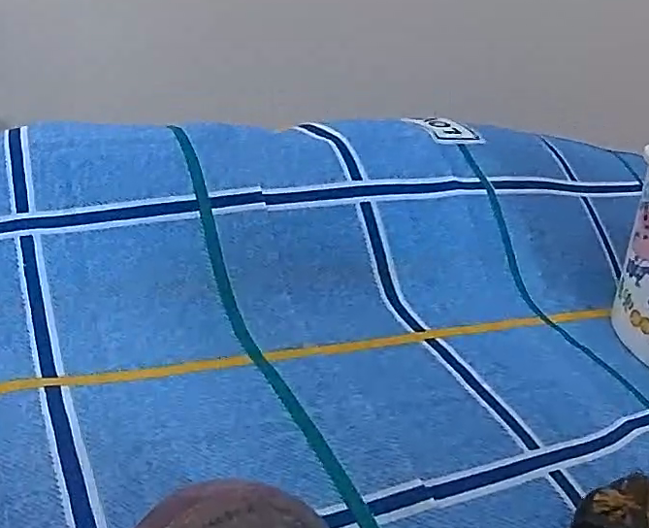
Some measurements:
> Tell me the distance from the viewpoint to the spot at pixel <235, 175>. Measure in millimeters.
It's about 269 mm away.
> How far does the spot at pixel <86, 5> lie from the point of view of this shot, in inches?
It's 49.0 in away.
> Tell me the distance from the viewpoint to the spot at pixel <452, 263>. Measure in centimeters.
Close to 29.2 cm.
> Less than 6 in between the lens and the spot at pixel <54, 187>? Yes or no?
No.
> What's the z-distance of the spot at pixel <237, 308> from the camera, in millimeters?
Depth: 245 mm.
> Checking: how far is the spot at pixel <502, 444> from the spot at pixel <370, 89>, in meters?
Best guess: 1.089 m.
